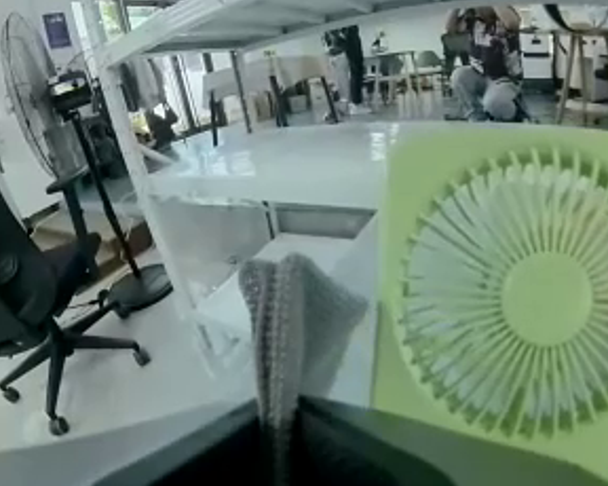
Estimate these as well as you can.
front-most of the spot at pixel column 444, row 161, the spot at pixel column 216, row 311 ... spot at pixel column 444, row 161
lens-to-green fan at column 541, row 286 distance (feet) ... 0.3
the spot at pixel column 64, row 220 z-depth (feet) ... 7.8
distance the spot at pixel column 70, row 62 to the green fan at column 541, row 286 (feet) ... 14.9
